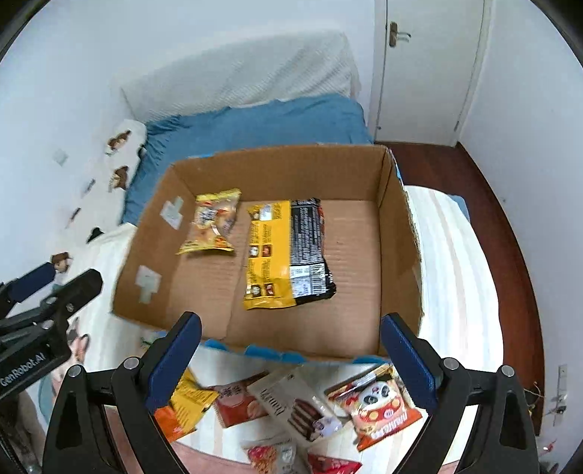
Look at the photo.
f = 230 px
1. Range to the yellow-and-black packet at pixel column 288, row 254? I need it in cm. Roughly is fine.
28
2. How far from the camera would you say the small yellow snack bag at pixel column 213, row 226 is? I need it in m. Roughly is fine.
0.32
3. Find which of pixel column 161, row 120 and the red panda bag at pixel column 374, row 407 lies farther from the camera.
pixel column 161, row 120
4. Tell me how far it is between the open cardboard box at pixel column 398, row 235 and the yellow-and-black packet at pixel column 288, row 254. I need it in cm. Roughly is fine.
13
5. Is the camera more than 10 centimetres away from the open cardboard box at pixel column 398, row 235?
yep
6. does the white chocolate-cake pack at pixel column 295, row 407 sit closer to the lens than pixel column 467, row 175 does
yep
